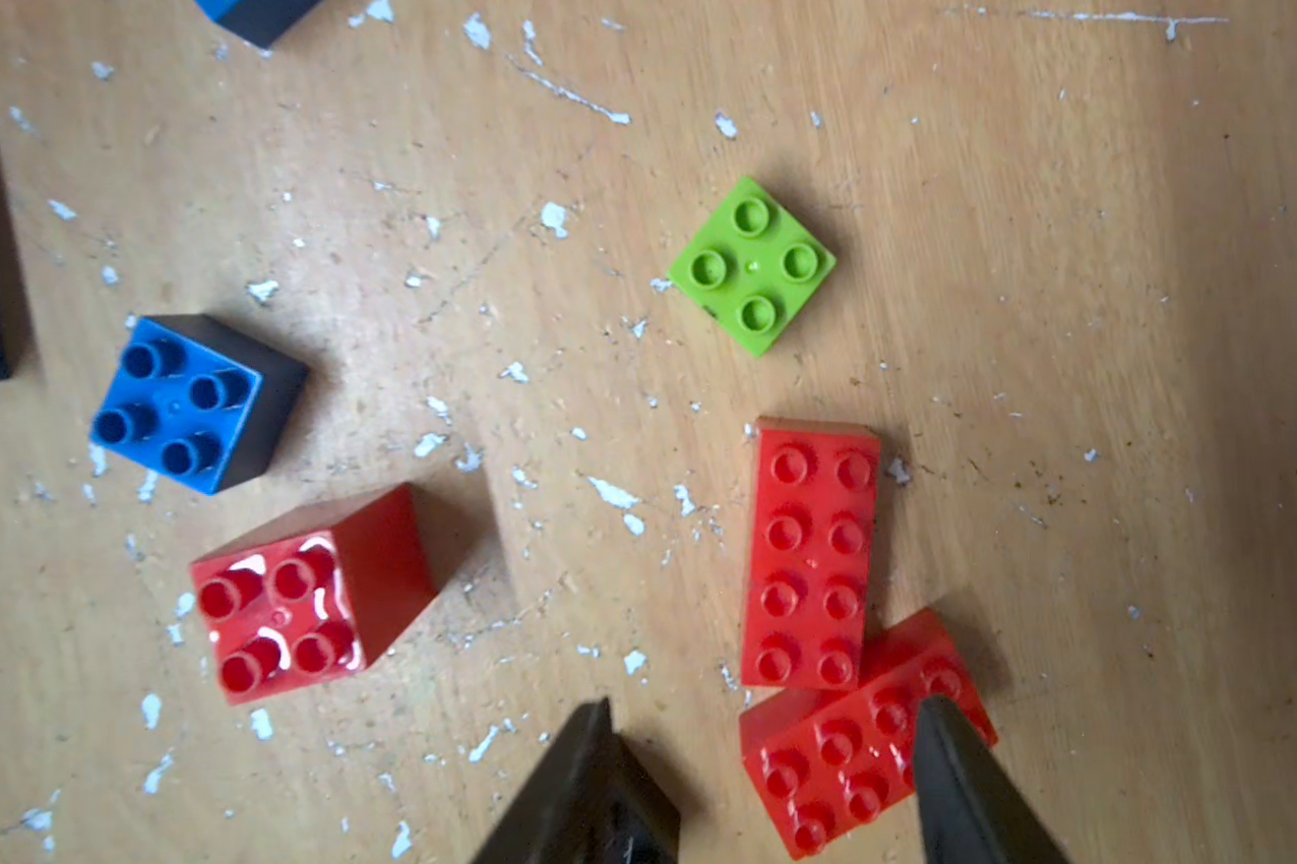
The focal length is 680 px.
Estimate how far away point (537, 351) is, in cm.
18.6
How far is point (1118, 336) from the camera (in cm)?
19.6
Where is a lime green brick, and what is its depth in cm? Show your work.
Position in the image: (750, 266)
Endpoints: (703, 226), (802, 308)
Size in pixels = √((802 - 703)² + (308 - 226)²) = 129 px
Actual size ≈ 3.1 cm
Distance from the camera = focal length · actual size / size in pixels = 680 · 3.1 / 129 = 16.3 cm
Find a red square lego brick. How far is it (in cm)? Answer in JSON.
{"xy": [317, 589], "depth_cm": 14.9}
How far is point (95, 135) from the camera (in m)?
0.17
